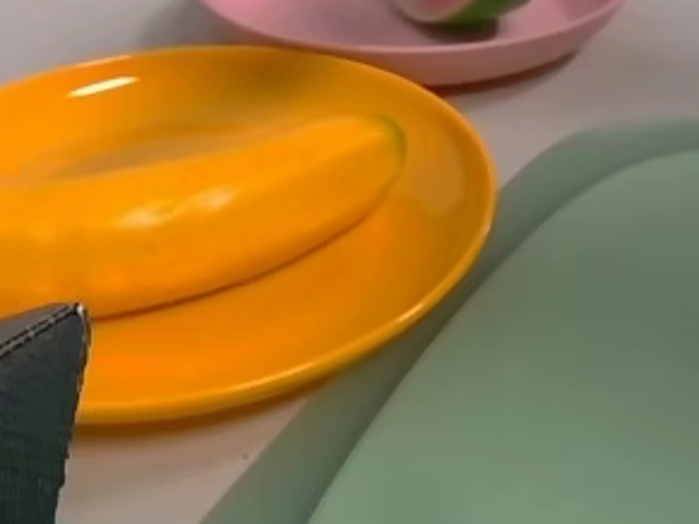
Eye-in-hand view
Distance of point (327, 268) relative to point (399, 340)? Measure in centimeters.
3.1 cm
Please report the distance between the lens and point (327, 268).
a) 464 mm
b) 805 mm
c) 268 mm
c
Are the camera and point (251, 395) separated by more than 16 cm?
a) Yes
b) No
a
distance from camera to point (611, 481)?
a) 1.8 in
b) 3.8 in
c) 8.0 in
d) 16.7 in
c
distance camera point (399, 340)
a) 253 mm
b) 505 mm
a
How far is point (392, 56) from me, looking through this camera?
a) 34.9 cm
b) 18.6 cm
a
